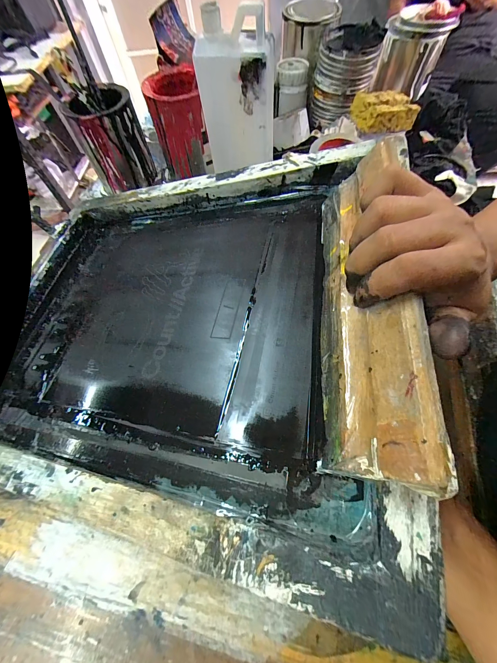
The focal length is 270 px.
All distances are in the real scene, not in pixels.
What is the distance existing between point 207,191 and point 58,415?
331mm

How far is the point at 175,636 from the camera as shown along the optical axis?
244 mm

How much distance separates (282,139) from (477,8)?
4.463 ft

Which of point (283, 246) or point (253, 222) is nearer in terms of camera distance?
point (283, 246)

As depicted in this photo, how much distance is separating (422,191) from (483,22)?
1.707 meters

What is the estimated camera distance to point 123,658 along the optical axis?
240 millimetres

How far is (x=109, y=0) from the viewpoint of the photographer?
4.385ft

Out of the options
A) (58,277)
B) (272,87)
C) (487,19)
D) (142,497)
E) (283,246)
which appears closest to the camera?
(142,497)

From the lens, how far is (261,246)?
31.9 centimetres

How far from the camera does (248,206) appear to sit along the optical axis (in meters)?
0.360

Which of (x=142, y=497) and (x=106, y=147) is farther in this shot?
(x=106, y=147)

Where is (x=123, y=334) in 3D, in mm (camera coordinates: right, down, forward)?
(-149, 4, 316)

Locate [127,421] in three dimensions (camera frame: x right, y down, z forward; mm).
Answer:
(-117, 88, 257)

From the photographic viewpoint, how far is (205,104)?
37.0cm

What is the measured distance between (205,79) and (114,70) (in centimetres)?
191.5

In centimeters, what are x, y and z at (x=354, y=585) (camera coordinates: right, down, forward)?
(5.4, 12.8, 13.4)

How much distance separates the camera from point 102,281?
0.383m

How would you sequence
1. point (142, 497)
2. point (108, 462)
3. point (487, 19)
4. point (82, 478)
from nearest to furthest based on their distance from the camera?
point (142, 497) → point (82, 478) → point (108, 462) → point (487, 19)

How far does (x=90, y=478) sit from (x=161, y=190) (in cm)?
37.3

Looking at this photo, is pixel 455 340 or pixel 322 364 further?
pixel 322 364

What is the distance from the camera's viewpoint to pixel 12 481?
22.8 centimetres

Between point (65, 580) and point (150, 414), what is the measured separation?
7.72 inches

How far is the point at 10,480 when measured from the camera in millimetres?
230
